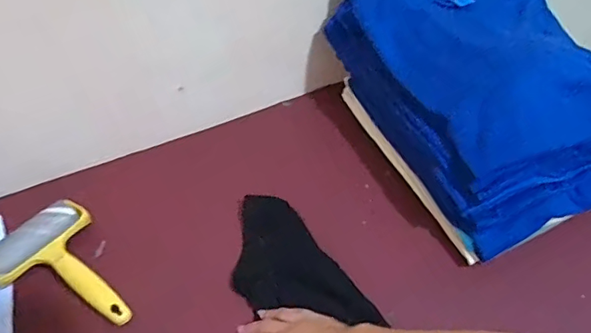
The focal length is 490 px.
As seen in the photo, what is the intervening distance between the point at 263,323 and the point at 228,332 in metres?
0.062

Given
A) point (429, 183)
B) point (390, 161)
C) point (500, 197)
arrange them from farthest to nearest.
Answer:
point (390, 161)
point (429, 183)
point (500, 197)

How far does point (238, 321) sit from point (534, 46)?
481 mm

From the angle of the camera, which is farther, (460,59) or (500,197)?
(460,59)

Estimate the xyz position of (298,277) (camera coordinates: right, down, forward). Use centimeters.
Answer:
(0.5, 12.6, 56.0)

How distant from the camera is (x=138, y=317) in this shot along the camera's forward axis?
1.866ft

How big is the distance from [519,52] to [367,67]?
18.9 centimetres

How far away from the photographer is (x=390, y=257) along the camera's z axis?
0.591m

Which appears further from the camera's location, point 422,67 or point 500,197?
point 422,67

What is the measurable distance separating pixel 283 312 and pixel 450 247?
21.8 centimetres

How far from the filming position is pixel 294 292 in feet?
1.804

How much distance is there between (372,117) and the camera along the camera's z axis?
2.238ft

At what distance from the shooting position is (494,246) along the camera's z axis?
0.534 meters

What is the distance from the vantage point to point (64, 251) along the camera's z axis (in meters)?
0.584

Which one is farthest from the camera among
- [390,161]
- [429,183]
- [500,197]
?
[390,161]

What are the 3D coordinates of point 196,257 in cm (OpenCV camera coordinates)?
(-11.6, 11.0, 60.9)

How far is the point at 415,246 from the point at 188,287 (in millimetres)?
274

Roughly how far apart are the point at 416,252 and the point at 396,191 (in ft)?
0.313

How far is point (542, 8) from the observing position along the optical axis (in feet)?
2.103

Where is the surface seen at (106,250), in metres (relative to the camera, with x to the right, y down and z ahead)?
(-0.226, 0.103, 0.631)

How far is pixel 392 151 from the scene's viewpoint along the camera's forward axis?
657 millimetres

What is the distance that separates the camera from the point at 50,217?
0.626 metres

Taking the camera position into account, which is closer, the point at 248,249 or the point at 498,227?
the point at 498,227
